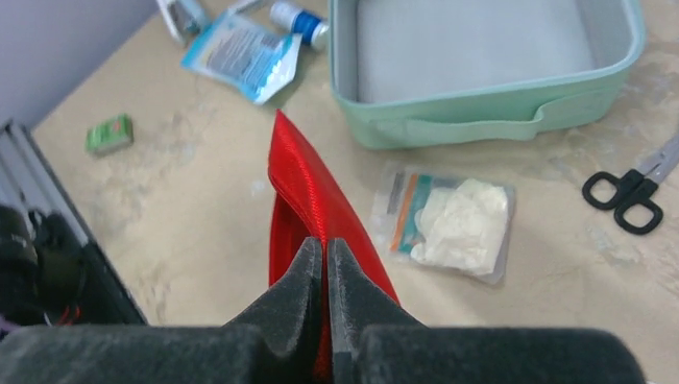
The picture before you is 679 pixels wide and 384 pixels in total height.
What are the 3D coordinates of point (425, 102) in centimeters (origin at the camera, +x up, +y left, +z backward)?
(7.4, -7.1, -37.9)

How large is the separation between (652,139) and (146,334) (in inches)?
18.49

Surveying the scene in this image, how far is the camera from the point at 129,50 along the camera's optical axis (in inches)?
24.83

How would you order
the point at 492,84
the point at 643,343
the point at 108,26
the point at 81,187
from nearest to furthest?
the point at 643,343 → the point at 492,84 → the point at 81,187 → the point at 108,26

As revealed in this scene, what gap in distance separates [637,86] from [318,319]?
45.1 centimetres

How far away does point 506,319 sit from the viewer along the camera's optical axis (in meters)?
0.377

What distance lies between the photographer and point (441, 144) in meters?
0.451

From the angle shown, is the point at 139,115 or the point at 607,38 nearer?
the point at 607,38

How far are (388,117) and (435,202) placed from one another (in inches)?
3.64

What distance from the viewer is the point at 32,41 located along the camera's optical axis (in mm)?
588

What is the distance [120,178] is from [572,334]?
58.9cm

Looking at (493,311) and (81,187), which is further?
(81,187)

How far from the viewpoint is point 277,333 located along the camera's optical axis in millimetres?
73

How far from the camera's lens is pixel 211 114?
0.546 metres

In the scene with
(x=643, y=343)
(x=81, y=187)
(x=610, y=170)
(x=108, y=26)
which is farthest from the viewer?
(x=108, y=26)

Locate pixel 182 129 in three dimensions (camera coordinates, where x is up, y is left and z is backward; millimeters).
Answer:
(76, 193, -549)

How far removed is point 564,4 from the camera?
18.29 inches

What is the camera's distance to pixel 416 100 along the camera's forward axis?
379 mm

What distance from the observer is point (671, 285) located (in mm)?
355

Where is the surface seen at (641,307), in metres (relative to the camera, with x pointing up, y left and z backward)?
(-0.090, -0.236, -0.355)

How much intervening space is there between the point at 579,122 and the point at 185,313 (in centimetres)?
42.1

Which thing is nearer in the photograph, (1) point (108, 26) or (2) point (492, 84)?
(2) point (492, 84)

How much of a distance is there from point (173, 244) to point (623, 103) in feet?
1.541
